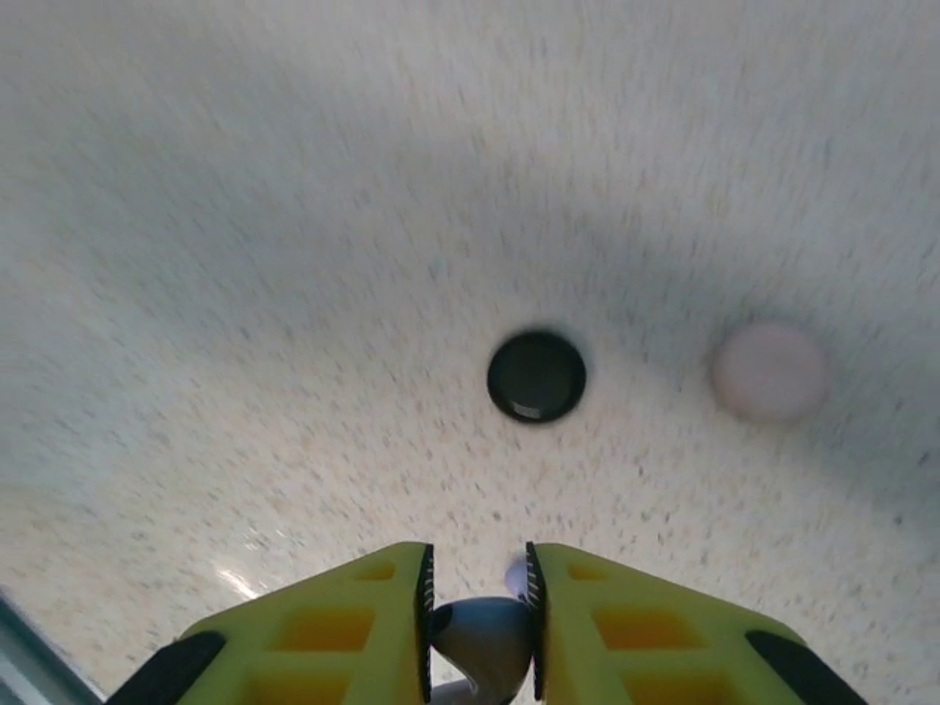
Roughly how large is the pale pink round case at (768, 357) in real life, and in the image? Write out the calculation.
True span: about 4.7 cm
Opposite edges: (768, 320), (768, 422)
Apparent span = 422 - 320 = 102 px
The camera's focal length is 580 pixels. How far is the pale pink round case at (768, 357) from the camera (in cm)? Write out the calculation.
Depth = focal length * true span / apparent span = 580 * 4.7 / 102 = 26.7 cm
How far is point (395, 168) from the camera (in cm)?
34.2
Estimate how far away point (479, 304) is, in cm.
31.2
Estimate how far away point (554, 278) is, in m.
0.31
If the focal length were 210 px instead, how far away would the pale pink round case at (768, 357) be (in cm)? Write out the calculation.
Depth = focal length * true span / apparent span = 210 * 4.7 / 102 = 9.7 cm
